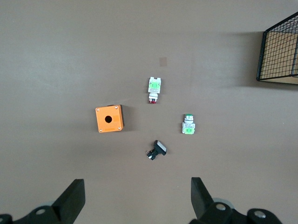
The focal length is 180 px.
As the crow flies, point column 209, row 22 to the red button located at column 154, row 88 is 10.9 in.
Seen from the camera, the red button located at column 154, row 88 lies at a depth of 22.4 in.
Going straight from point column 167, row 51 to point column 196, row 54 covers 3.8 in.
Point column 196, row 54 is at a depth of 23.0 in.
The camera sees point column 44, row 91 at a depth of 23.7 in.
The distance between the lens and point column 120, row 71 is 23.3 in.
